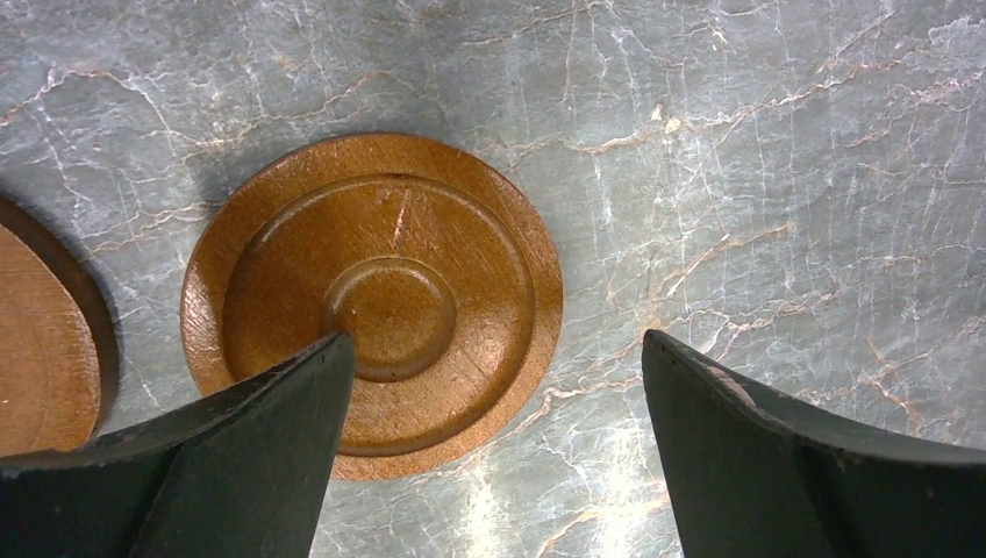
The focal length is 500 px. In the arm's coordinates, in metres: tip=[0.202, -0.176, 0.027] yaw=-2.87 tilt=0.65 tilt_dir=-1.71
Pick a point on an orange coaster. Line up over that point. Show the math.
Orange coaster: at (378, 243)
Spot straight below the gripper: (483, 328)
Offset right in the picture ≈ -0.031 m
Offset up in the picture ≈ 0.029 m
Picture right, in the arm's axes = (cos(yaw), sin(yaw)) = (cos(-2.87), sin(-2.87)) = (-0.963, -0.268)
Picture up, in the arm's axes = (-sin(yaw), cos(yaw)) = (0.268, -0.963)
Move = offset right · picture right + offset up · picture up = -0.031 · (-0.963, -0.268) + 0.029 · (0.268, -0.963) = (0.038, -0.020) m
Target = tip + move = (0.202, -0.176) + (0.038, -0.020) = (0.240, -0.196) m
Length of the move = √(0.038² + (-0.020)²) = 0.043 m
Already lined up (within 0.02 m)? 0.043 ≥ 0.02, so no
